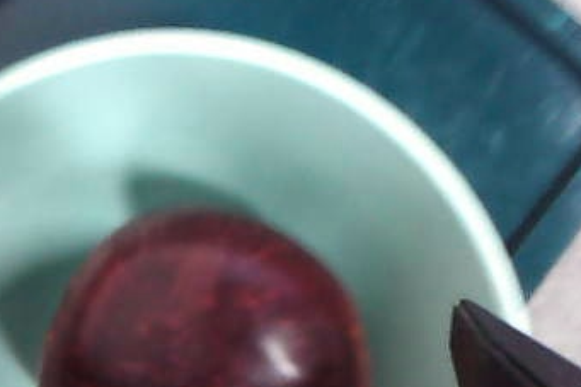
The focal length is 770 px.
How far forward is the bowl at <97, 132>, measured from the fingertips along where the gripper points? Round it.
~6 centimeters
I need to know whether the glossy dark maroon plum at <203, 374> is less than 3 centimeters from the hand's fingertips.
yes
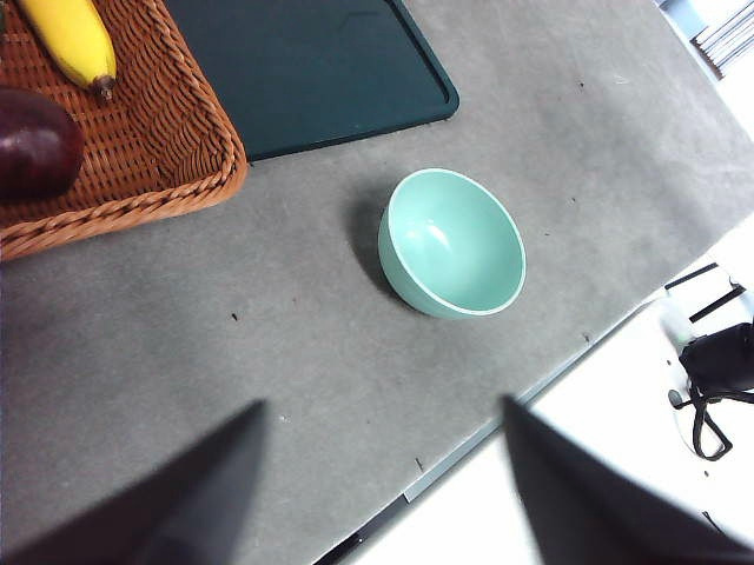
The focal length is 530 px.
How far forward is the dark tray at <304, 73>, measured from the fingertips along where the gripper points? Round it.
~39 centimeters
I need to know whether the brown wicker basket at <163, 152> is less than 61 centimeters from the hand's fingertips.
yes
